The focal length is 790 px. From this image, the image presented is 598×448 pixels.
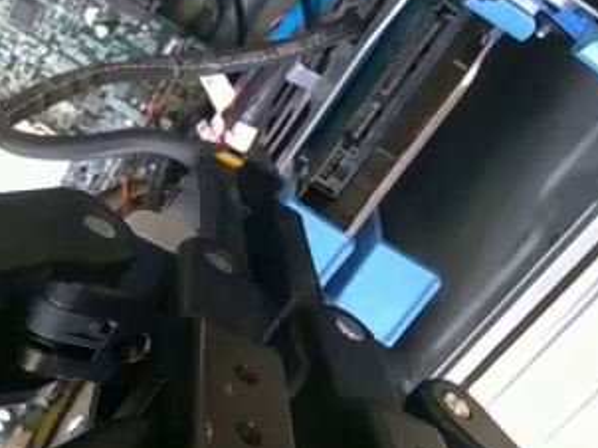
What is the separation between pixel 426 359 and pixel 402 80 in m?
0.086

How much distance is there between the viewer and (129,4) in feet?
1.048

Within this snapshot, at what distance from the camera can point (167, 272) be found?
0.116 metres

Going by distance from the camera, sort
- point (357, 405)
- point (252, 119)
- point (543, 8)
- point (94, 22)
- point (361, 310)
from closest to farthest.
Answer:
point (357, 405)
point (543, 8)
point (361, 310)
point (252, 119)
point (94, 22)

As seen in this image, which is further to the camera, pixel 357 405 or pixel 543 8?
pixel 543 8

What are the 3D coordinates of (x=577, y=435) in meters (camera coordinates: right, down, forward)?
(0.147, 0.113, 0.431)

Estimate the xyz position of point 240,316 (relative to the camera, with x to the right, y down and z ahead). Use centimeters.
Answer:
(-0.8, 1.3, 10.9)

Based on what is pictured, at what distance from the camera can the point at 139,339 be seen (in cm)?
11.0

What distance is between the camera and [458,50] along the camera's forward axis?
0.193 m

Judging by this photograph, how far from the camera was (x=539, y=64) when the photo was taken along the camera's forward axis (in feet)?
0.932

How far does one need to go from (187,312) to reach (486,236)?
16.2 cm

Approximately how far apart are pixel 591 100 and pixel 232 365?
7.19 inches

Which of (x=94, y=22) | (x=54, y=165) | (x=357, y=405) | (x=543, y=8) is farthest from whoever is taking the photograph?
(x=54, y=165)

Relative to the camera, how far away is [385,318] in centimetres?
22.4

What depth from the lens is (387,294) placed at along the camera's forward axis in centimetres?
22.1

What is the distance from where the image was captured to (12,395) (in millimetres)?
108

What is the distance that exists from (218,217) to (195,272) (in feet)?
0.079

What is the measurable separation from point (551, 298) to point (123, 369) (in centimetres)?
13.4

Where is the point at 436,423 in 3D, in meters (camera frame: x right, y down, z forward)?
(0.019, 0.028, 0.114)

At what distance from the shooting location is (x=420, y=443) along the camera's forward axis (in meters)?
0.098

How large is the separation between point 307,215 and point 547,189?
77 mm

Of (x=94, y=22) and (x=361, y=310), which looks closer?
(x=361, y=310)
